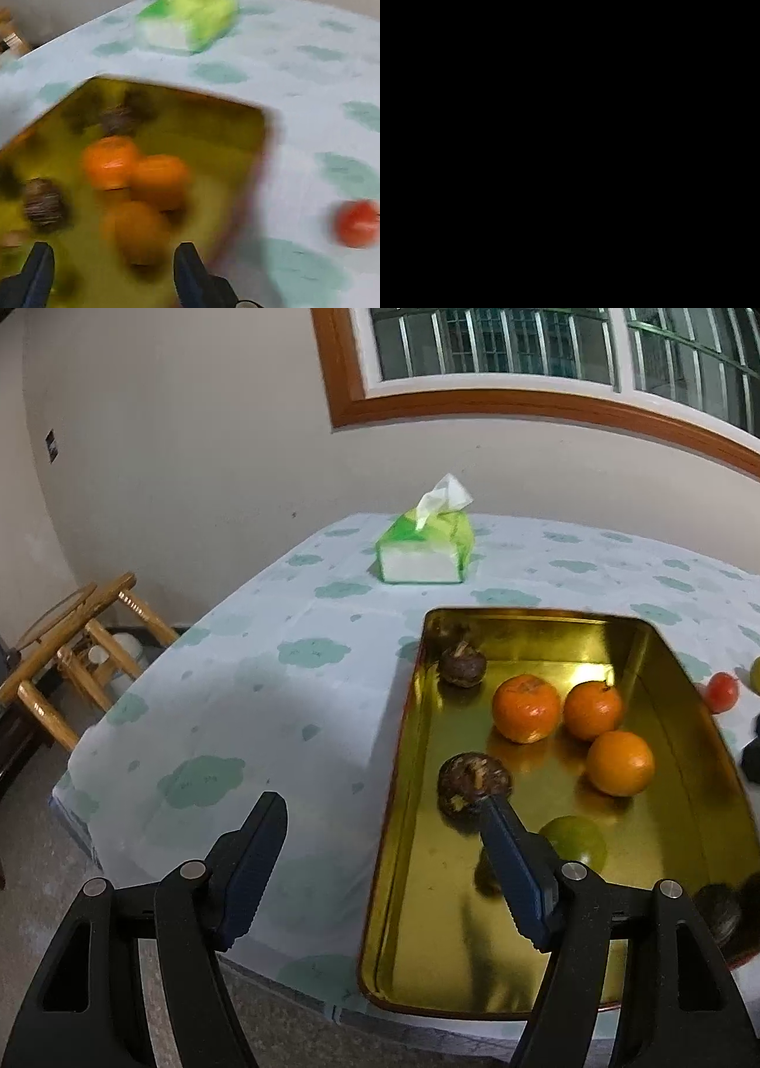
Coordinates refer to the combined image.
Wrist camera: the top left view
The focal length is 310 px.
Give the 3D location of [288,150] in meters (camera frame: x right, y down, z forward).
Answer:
(0.083, -0.003, 0.252)

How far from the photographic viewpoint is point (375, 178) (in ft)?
0.724

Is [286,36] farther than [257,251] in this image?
Yes

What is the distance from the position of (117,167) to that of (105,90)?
0.096 metres

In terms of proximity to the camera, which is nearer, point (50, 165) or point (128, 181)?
point (128, 181)

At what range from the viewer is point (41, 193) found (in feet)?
0.677

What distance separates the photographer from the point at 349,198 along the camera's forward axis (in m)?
0.210

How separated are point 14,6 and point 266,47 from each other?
2.254 meters

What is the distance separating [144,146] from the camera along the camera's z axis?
0.267 meters

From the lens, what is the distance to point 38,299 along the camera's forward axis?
81 millimetres

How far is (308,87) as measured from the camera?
0.316 metres

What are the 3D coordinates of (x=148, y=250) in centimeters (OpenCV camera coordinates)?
(-2.3, 5.6, 17.4)

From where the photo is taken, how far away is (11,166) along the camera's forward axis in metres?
0.223

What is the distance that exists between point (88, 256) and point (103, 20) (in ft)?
1.699

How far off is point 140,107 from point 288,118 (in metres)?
0.138

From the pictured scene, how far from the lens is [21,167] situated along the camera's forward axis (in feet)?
0.762

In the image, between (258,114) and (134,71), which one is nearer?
(258,114)
